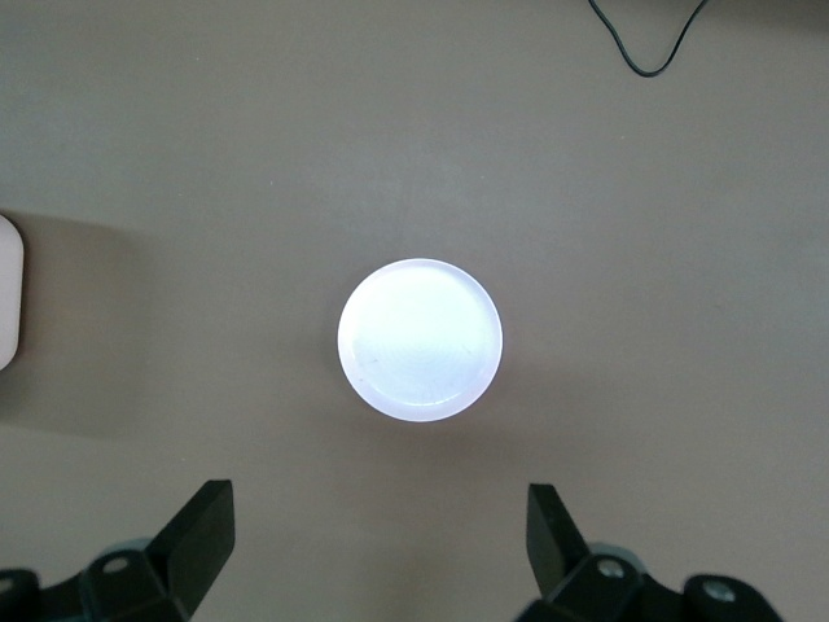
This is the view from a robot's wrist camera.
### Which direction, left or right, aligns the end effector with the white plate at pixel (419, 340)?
right

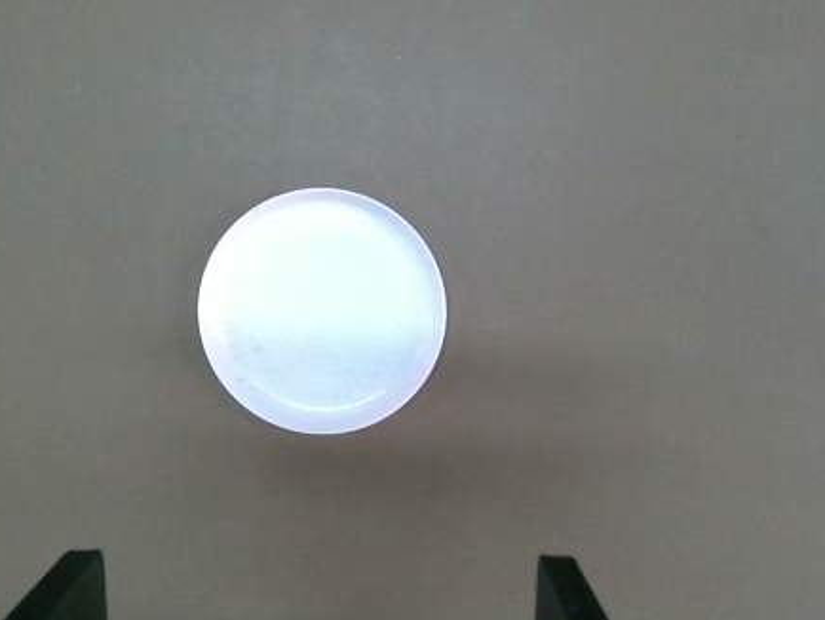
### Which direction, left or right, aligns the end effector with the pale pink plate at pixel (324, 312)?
left

